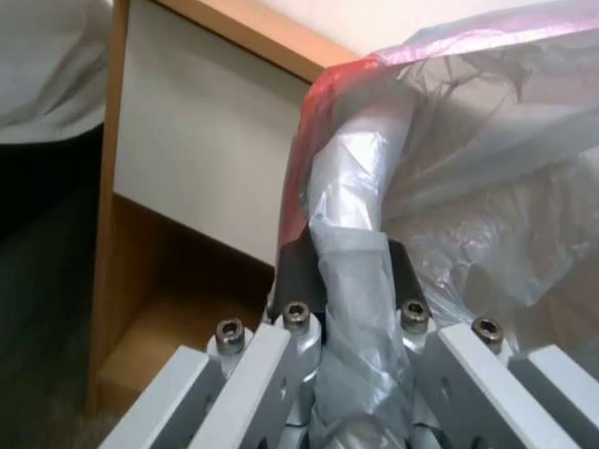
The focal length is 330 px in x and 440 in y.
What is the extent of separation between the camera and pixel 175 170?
0.31 meters

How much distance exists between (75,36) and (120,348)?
30.2cm

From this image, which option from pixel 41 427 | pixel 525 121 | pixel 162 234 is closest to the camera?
pixel 525 121

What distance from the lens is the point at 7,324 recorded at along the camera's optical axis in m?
0.44

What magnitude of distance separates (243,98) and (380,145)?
0.669ft

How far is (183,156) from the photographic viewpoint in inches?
11.91

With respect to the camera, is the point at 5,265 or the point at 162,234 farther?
the point at 162,234

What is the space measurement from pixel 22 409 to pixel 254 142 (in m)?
0.40

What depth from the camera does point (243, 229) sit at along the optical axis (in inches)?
12.77

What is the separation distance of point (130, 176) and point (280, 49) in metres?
0.17

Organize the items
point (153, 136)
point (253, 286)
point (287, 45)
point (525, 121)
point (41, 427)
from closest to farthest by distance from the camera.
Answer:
point (525, 121), point (287, 45), point (153, 136), point (41, 427), point (253, 286)

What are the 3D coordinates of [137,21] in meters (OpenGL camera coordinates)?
(-0.129, 0.121, -0.264)

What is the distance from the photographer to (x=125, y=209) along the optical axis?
36.0 centimetres

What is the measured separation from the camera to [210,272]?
63.6 centimetres

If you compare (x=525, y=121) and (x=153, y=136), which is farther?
(x=153, y=136)

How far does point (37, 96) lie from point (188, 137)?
0.432 ft

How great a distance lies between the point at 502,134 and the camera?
0.393 feet

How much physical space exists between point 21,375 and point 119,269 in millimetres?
199

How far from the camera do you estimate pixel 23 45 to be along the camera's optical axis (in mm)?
264

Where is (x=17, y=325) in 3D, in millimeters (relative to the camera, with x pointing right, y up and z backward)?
(-390, -105, -457)

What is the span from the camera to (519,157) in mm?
125

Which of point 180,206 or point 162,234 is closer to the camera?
point 180,206

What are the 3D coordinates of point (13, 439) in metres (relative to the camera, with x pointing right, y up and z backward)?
(-0.344, -0.195, -0.398)
